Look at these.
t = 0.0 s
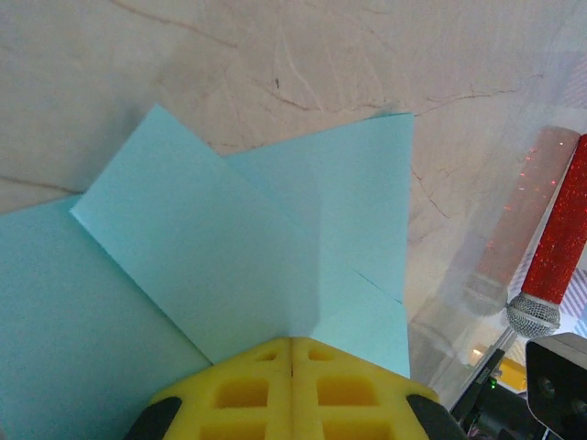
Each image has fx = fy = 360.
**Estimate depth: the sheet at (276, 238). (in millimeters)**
approximately 76 millimetres

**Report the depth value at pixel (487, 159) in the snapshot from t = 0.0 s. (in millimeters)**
approximately 170 millimetres

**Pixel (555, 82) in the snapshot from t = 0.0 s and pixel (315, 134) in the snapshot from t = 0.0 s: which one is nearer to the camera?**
pixel (315, 134) in the snapshot from t = 0.0 s

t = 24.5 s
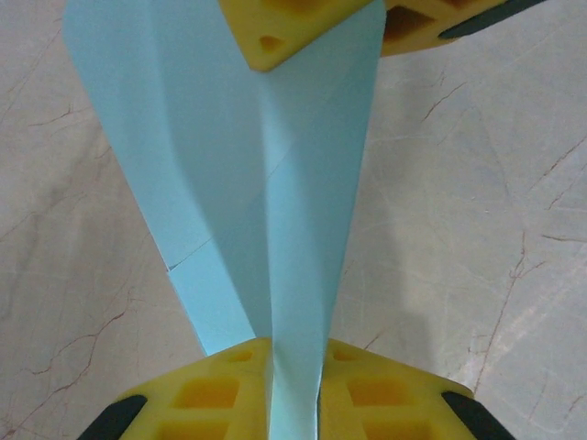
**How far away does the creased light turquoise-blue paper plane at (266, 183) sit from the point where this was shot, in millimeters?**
approximately 97 millimetres

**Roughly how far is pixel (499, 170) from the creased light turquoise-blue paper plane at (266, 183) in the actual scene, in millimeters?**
approximately 72 millimetres

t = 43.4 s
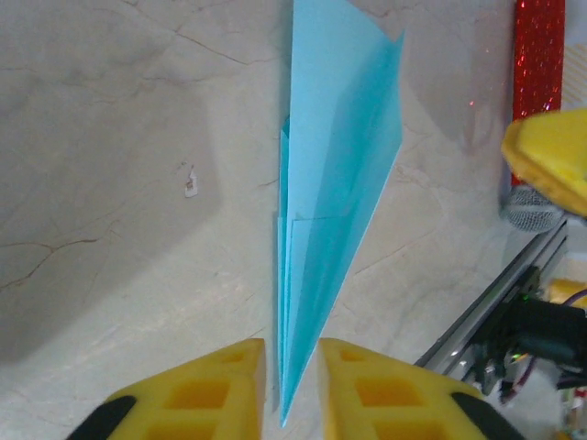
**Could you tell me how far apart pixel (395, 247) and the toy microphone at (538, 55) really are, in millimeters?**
approximately 264 millimetres

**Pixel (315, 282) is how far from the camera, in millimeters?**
approximately 180 millimetres

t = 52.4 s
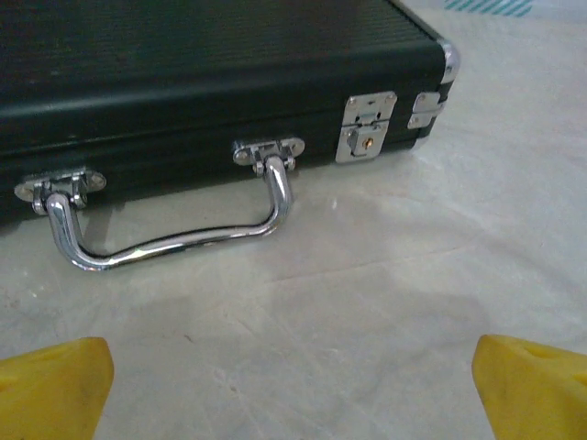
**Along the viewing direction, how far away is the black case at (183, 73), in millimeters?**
approximately 151 millimetres

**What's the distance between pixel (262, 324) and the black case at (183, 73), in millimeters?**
approximately 111 millimetres

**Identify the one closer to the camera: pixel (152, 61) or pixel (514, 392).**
pixel (514, 392)

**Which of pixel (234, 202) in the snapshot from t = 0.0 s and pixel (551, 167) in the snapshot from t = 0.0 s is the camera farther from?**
pixel (551, 167) in the snapshot from t = 0.0 s

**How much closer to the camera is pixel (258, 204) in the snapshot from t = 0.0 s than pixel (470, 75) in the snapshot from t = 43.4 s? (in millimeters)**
226 millimetres

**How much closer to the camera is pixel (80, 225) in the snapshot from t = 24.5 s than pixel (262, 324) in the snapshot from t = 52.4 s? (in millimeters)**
30 millimetres

